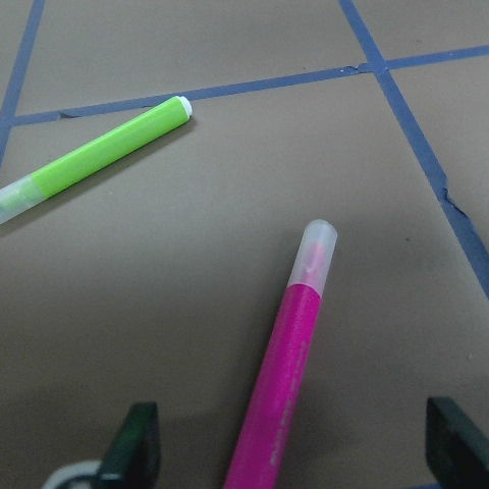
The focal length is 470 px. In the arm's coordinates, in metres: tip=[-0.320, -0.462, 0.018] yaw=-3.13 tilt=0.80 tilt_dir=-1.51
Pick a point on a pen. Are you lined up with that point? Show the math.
Pen: at (263, 437)
Spot straight below the gripper: (290, 425)
Gap right in the image ≈ -0.010 m
Gap up in the image ≈ -0.005 m
Image right, in the arm's axes = (cos(yaw), sin(yaw)) = (cos(-3.13), sin(-3.13)) = (-1.000, -0.012)
Image up, in the arm's axes = (-sin(yaw), cos(yaw)) = (0.012, -1.000)
Move = gap right * image right + gap up * image up = -0.010 * (-1.000, -0.012) + (-0.005) * (0.012, -1.000) = (0.010, 0.005) m
Target = tip + move = (-0.320, -0.462) + (0.010, 0.005) = (-0.310, -0.457) m
Length of the move = sqrt(0.010^2 + 0.005^2) = 0.011 m
Lined up (within 0.02 m)? 0.011 < 0.02, so yes
